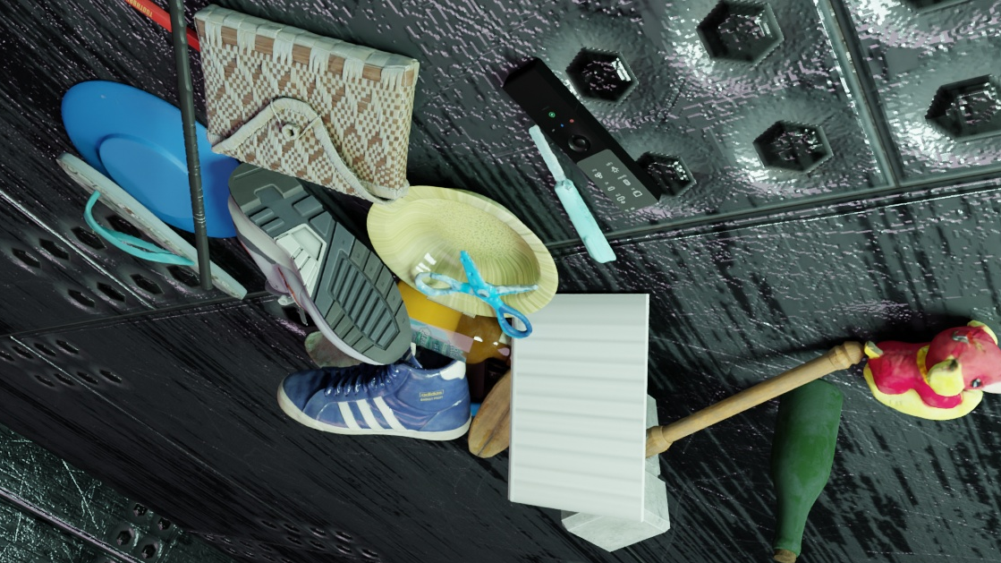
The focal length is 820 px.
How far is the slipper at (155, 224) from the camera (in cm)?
94.9
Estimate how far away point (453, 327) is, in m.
0.832
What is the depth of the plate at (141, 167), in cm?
86.7
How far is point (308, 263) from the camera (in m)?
0.796
